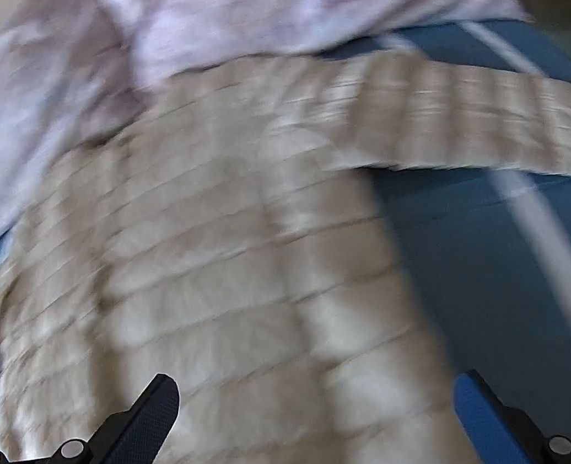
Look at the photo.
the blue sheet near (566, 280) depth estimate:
6.5 inches
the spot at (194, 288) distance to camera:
9.2 inches
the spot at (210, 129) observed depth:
14.2 inches
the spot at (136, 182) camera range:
14.1 inches
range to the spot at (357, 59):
12.7 inches
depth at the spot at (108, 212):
13.8 inches
